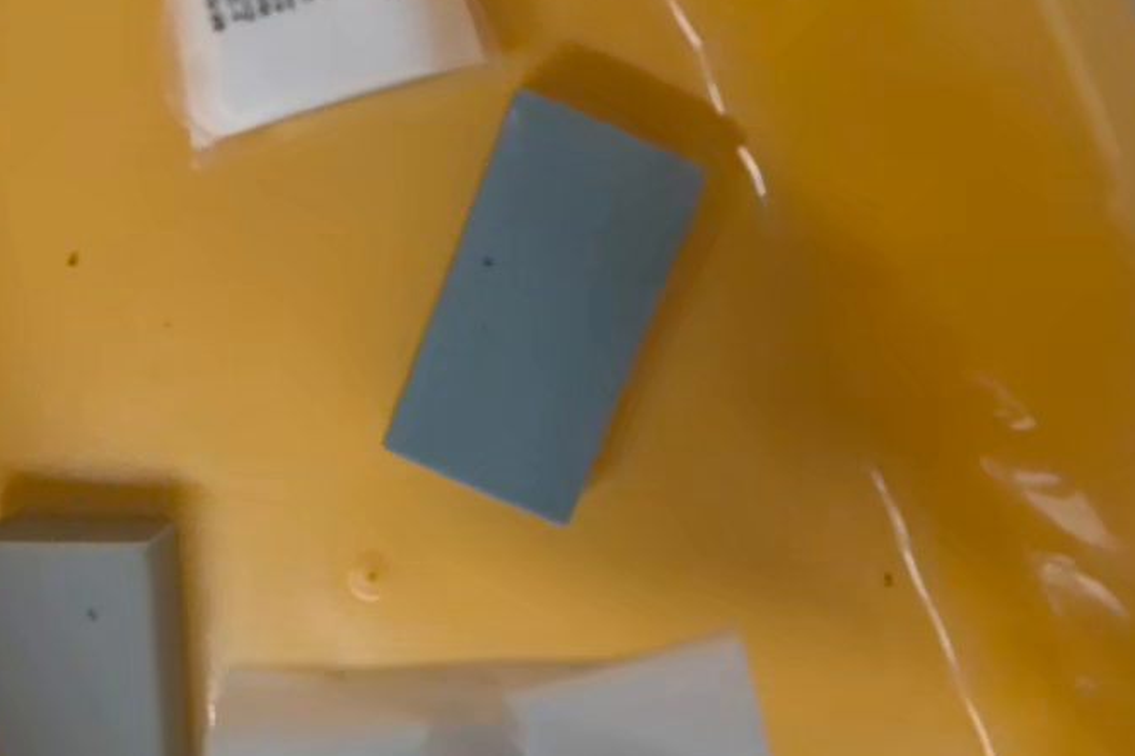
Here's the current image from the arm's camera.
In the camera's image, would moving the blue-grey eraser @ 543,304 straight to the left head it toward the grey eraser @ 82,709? yes
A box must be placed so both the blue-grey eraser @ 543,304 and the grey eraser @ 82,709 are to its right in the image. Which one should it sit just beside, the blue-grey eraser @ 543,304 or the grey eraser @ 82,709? the grey eraser
